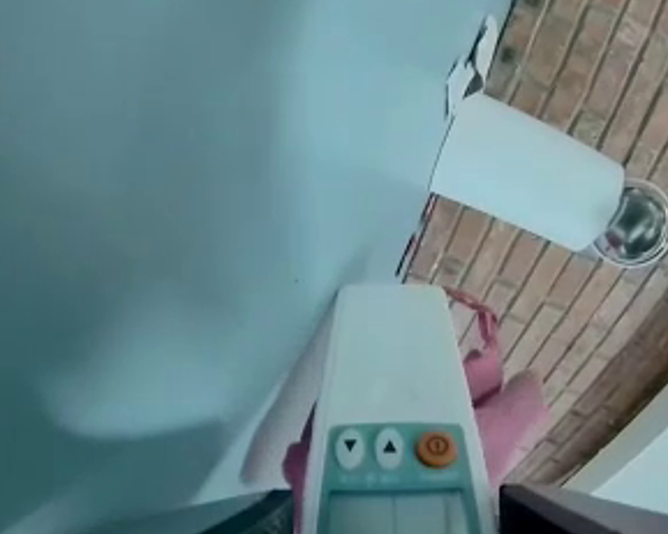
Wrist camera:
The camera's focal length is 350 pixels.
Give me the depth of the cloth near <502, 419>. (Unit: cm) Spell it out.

Thirteen centimetres.

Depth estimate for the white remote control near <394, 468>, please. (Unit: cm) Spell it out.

Nine centimetres.

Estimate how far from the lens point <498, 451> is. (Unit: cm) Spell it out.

Thirteen centimetres.

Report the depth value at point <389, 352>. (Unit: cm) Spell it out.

Twelve centimetres.

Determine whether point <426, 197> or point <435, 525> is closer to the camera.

Point <435, 525>.

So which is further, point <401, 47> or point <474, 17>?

Point <474, 17>.

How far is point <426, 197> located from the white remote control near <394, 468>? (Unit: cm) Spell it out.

Forty-three centimetres.

